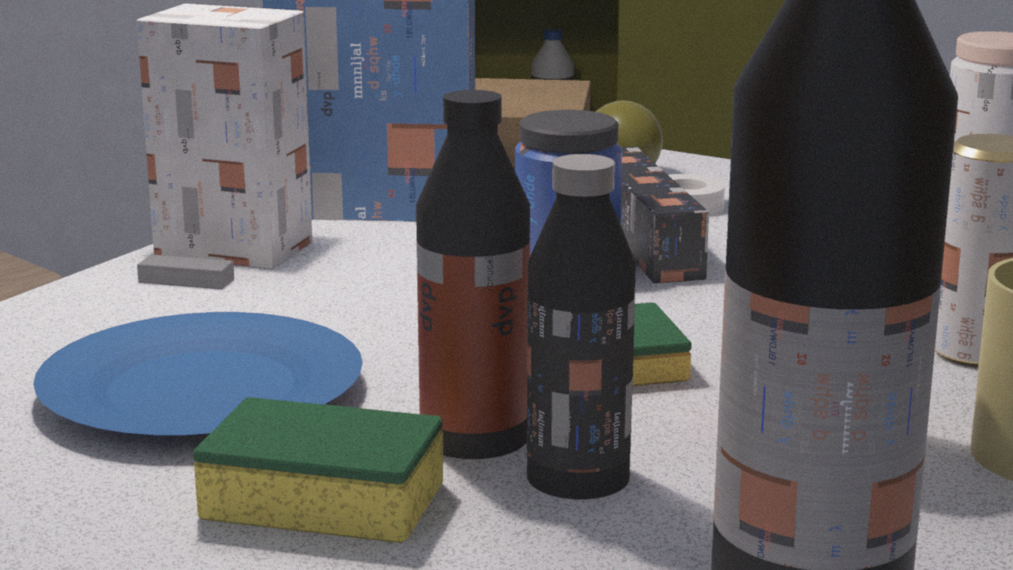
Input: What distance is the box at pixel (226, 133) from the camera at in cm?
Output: 114.4
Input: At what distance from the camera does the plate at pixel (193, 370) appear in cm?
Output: 98.0
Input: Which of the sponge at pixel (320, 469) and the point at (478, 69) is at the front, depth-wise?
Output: sponge at pixel (320, 469)
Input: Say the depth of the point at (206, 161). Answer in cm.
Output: 115.6
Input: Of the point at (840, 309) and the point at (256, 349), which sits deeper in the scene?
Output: point at (256, 349)
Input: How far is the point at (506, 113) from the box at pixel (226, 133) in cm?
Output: 30.6
